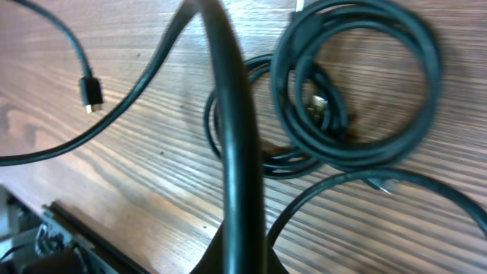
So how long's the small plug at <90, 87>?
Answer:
2.6 cm
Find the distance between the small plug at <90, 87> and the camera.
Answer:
18.7 cm
